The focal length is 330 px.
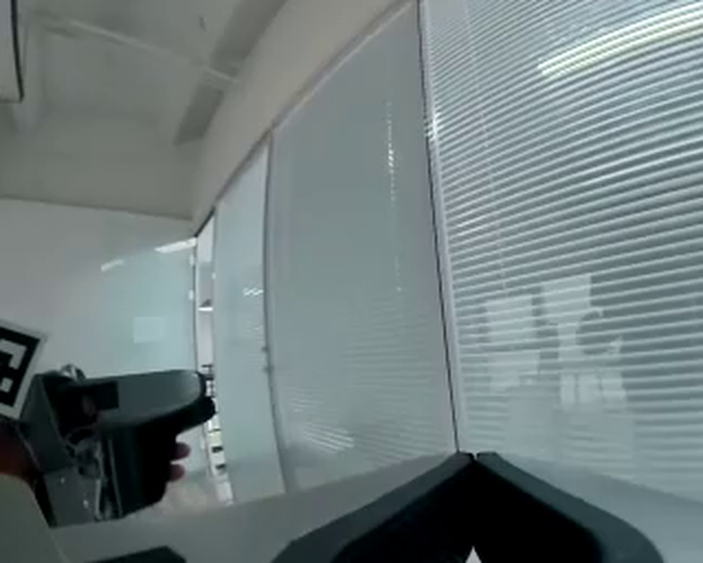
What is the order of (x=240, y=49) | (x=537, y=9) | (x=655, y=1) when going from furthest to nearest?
(x=240, y=49) > (x=537, y=9) > (x=655, y=1)

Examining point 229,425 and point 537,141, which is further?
point 229,425

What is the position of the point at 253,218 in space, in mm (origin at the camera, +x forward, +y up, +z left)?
(1792, 314, 507)

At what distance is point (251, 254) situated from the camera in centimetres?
177.5

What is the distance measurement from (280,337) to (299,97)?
1.068 metres

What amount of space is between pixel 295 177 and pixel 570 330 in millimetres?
1248

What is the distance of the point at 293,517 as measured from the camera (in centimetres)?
141.5

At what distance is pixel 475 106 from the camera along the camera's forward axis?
72.1cm

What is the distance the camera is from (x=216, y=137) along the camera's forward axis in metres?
2.702

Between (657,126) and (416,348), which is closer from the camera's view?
(657,126)

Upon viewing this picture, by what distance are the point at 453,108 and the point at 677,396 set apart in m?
0.828

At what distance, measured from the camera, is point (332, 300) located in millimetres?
1145

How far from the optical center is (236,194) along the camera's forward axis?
2.096m

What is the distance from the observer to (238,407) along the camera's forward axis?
1.898m

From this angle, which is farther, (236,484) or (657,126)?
(236,484)

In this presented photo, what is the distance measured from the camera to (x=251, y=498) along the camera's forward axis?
72.20 inches

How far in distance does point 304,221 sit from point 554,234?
0.982 meters

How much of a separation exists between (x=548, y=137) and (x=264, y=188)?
141.8 centimetres

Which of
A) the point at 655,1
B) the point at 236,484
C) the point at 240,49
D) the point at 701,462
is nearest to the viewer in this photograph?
the point at 701,462

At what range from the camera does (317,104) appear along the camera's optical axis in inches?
54.31

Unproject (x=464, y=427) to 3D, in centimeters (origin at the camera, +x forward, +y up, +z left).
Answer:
(69.4, -34.0, -23.8)

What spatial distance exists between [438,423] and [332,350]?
0.471 metres

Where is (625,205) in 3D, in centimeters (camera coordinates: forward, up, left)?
(43.1, 14.0, -45.9)
